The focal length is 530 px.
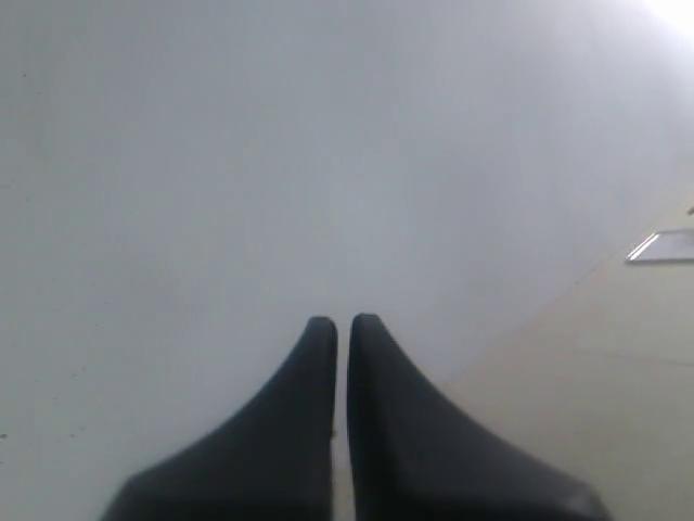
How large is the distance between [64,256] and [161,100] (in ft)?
0.79

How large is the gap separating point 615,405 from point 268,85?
743 millimetres

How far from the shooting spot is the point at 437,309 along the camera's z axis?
40.97 inches

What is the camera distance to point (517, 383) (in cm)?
101.1

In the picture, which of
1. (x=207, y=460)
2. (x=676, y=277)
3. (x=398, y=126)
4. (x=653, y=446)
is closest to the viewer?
(x=207, y=460)

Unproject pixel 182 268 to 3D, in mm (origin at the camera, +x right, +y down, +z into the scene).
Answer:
(-220, 44, 727)

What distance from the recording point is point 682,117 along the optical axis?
5.652 ft

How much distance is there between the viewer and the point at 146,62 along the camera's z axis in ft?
2.36

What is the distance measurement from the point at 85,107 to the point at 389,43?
21.91 inches

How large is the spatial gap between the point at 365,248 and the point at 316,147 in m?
0.20

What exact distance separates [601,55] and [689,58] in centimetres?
54.8

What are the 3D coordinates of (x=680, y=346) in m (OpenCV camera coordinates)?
(0.597, 0.196, 0.960)

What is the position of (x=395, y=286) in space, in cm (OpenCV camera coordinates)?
(9.2, 9.0, 97.1)

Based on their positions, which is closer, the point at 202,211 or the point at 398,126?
the point at 202,211

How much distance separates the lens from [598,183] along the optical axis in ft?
4.66

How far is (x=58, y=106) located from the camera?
2.142 feet

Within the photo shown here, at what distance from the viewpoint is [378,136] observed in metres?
0.97

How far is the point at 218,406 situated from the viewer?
0.75 metres

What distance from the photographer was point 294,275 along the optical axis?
32.88 inches

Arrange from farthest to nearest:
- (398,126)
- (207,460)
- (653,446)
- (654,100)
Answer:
(654,100) > (398,126) > (653,446) > (207,460)

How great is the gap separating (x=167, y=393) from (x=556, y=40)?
120.0cm

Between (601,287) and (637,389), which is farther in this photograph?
(601,287)
